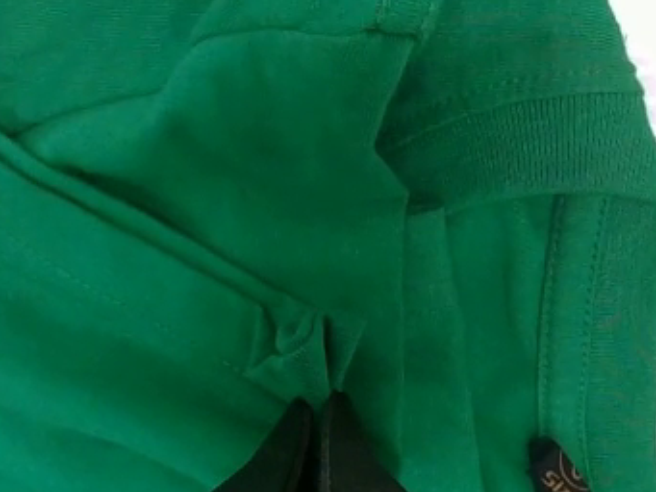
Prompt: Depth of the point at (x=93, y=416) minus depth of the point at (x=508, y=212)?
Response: ~2.8 centimeters

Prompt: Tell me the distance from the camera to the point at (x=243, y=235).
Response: ~16.8 centimeters

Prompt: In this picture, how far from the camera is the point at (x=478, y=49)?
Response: ~15.0 centimeters

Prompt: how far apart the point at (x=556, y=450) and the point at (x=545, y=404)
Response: ~1.1 centimeters

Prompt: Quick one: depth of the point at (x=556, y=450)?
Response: ~16.4 centimeters

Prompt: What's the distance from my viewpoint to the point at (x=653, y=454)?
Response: ~16.2 centimeters

